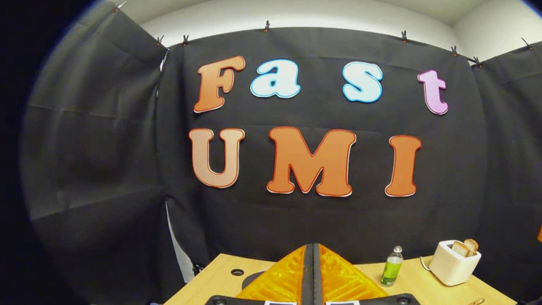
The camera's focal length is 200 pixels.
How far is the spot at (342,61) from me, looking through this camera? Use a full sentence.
The spot at (342,61) has a depth from the camera of 0.794 meters.
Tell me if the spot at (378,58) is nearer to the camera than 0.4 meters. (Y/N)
N
